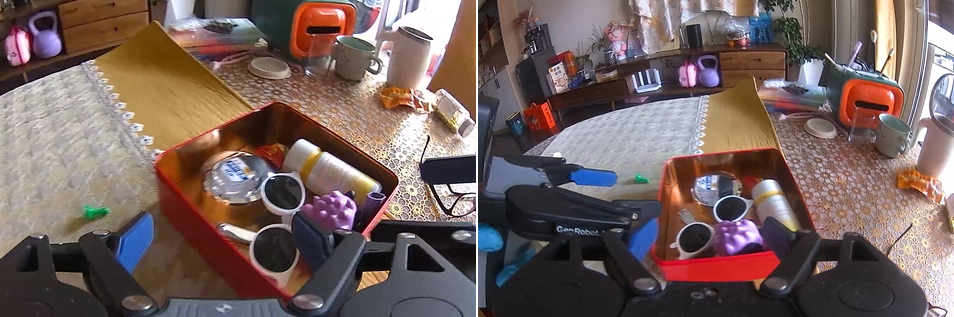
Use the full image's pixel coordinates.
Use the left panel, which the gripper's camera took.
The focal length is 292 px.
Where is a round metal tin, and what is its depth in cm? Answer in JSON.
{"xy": [234, 176], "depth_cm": 26.9}
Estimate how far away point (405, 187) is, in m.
0.332
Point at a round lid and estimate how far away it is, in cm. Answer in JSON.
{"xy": [269, 67], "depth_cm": 55.4}
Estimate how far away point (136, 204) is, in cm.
30.2
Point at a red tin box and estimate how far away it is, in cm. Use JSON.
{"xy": [187, 211], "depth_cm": 23.4}
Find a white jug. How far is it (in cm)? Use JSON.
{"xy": [409, 59], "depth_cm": 47.6}
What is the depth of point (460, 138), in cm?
42.3
